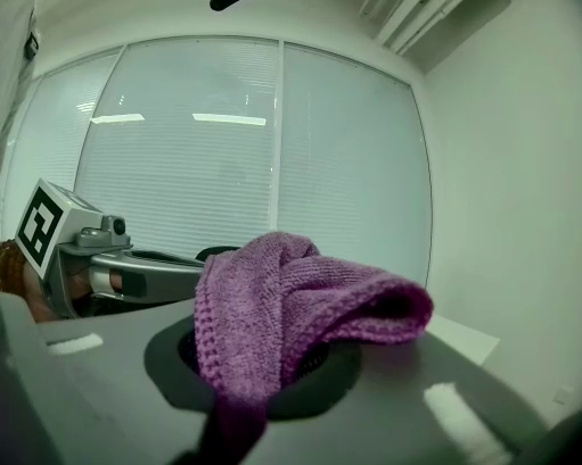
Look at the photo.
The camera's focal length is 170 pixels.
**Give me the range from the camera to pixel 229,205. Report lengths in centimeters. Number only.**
70.8

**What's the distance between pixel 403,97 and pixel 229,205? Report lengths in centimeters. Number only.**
149.8

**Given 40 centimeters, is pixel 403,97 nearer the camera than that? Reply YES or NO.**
NO

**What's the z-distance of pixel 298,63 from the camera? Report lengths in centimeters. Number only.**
75.6

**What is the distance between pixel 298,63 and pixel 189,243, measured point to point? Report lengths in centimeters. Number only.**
120.8

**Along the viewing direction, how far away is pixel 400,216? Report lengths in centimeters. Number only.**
96.8

